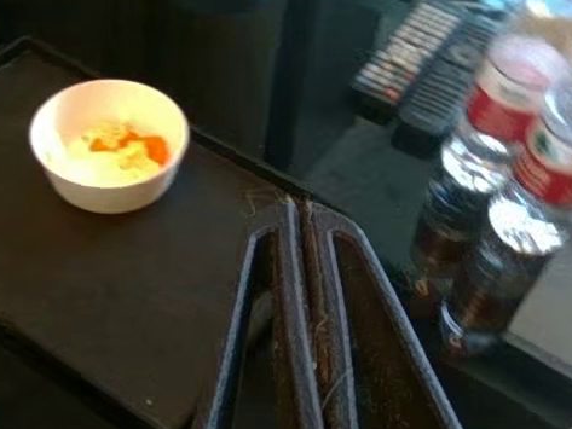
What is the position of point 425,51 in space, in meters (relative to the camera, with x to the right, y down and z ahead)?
(0.137, -0.162, 0.796)

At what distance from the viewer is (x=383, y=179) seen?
2.291 ft

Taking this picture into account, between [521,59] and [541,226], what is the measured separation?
130 mm

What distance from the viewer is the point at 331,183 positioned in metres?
0.69

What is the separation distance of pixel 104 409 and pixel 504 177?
0.38 meters

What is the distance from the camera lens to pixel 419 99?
0.75m

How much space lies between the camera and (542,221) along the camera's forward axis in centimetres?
62.0

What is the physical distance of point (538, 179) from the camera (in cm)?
59.6

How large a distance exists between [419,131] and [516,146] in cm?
10.6

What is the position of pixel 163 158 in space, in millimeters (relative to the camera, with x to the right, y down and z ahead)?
(-101, -45, 640)

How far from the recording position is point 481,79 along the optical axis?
0.64 meters

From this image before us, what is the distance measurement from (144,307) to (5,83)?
0.909 feet

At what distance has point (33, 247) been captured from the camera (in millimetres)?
585

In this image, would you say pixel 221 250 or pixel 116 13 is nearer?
pixel 221 250

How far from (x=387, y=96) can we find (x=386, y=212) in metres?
0.13

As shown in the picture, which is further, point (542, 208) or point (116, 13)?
point (116, 13)

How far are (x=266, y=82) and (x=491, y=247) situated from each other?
268mm

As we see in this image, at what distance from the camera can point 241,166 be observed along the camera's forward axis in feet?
2.19

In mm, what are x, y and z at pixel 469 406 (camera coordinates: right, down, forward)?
(129, 136, 553)

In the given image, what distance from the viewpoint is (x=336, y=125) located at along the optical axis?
29.01 inches
